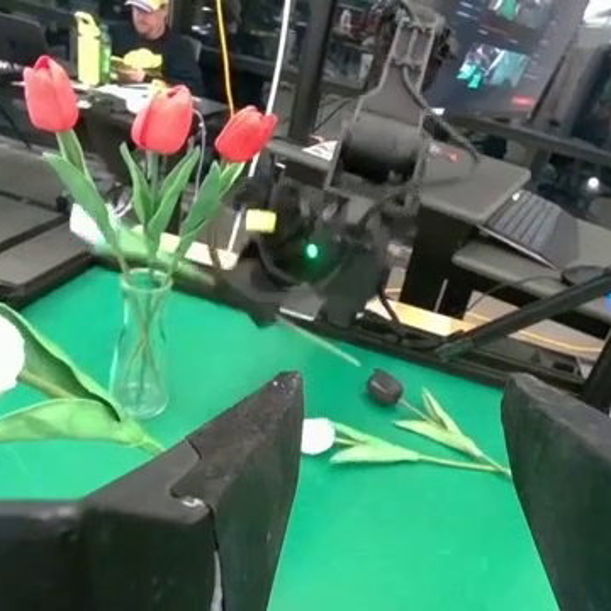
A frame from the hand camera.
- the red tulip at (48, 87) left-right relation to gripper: Left.
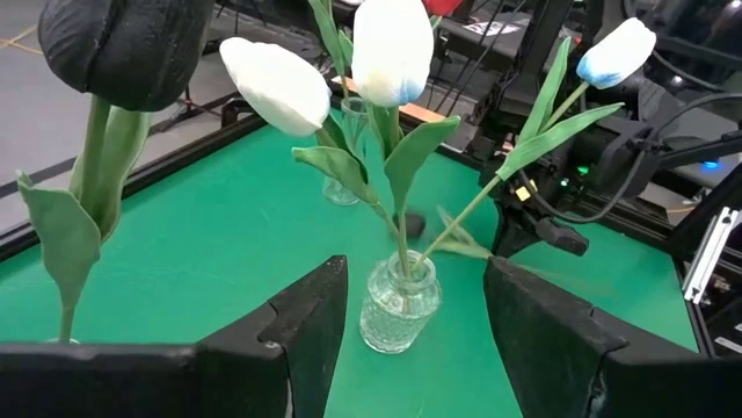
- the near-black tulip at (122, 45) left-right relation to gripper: Left.
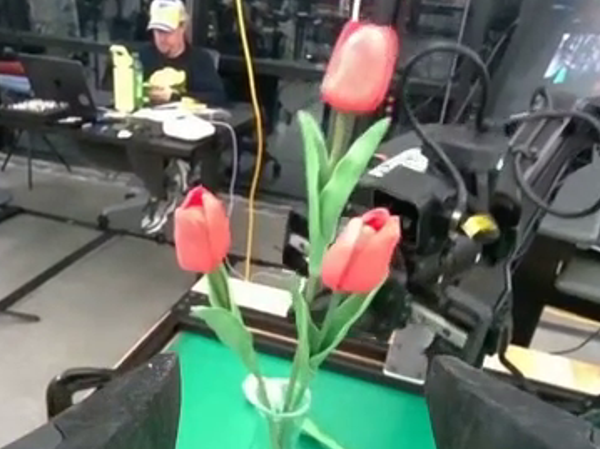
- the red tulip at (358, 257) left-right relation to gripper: Right.
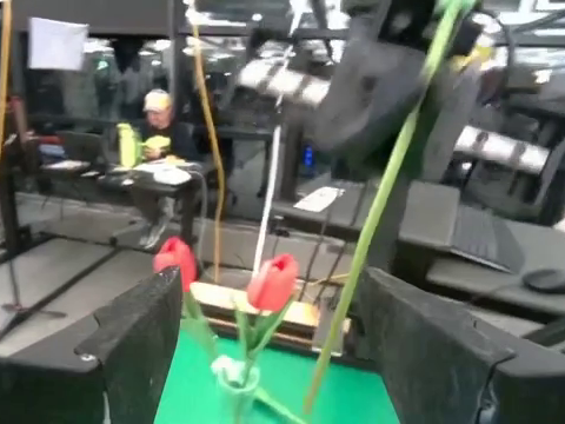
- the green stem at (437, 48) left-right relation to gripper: Right.
